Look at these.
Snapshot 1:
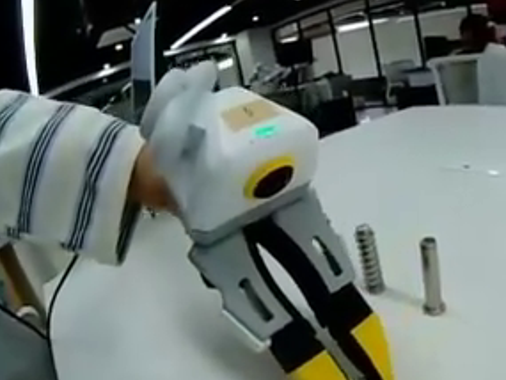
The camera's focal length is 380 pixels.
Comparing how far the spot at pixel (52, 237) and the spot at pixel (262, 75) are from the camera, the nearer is the spot at pixel (52, 237).
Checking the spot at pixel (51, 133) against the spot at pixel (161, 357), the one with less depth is the spot at pixel (51, 133).
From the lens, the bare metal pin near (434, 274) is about 23 centimeters away.
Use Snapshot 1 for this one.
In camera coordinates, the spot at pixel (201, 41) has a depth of 620 centimeters.
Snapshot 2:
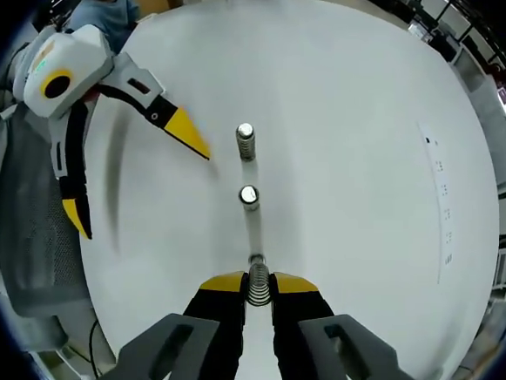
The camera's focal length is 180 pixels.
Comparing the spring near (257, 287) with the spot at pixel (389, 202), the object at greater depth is the spot at pixel (389, 202).
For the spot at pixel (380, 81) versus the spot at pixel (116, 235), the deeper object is the spot at pixel (380, 81).
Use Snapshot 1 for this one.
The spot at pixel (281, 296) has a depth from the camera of 20 centimeters.
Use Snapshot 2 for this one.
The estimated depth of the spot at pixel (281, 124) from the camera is 20 centimeters.
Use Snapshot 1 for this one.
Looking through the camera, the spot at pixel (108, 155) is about 25 centimeters away.
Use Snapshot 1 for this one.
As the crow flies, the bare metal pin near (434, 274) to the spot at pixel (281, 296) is 11 centimeters.
